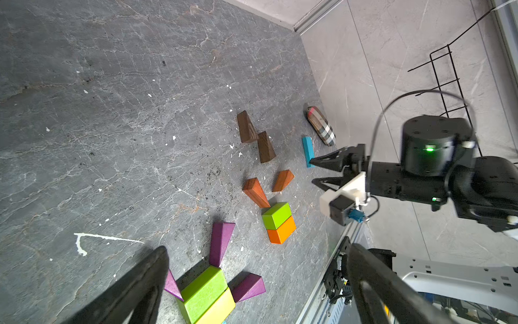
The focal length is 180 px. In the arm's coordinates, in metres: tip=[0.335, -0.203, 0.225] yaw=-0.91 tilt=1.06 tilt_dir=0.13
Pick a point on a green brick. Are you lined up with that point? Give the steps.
Green brick: pixel (204, 290)
Spot straight below the gripper: (152, 243)
Error right in the image ≈ 0.067 m
Error up in the image ≈ -0.056 m
Image right, in the arm's axes = (cos(yaw), sin(yaw)) = (cos(-0.91), sin(-0.91)) = (0.614, -0.790)
Image up, in the arm's axes = (-sin(yaw), cos(yaw)) = (0.790, 0.614)
Move = error right × image right + error up × image up = 0.067 × (0.614, -0.790) + (-0.056) × (0.790, 0.614) = (-0.003, -0.087) m
Goal = tip + move = (0.335, -0.203) + (-0.003, -0.087) = (0.332, -0.290) m
Distance to move = √((-0.003)² + (-0.087)²) = 0.087 m
Lined up (within 0.02 m)? 0.087 ≥ 0.02, so no
